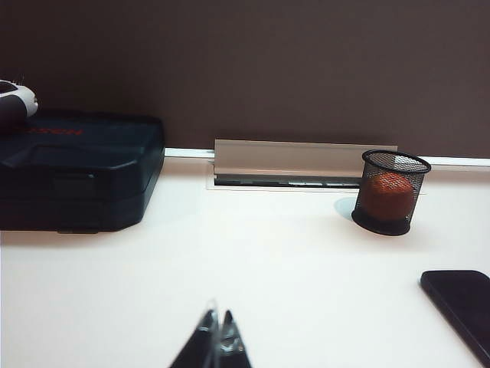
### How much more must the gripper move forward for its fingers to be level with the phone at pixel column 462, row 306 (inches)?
7.2 inches.

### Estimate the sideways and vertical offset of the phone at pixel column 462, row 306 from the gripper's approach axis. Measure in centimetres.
21.8 centimetres to the right, 19.5 centimetres down.

